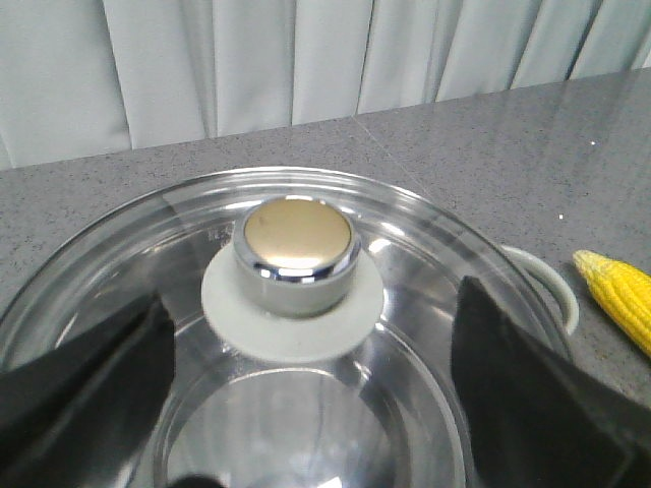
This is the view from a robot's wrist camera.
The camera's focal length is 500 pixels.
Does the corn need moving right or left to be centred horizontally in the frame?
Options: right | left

left

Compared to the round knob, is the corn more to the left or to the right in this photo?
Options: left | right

right

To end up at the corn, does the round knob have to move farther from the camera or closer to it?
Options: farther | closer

farther

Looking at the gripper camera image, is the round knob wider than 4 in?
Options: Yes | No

No

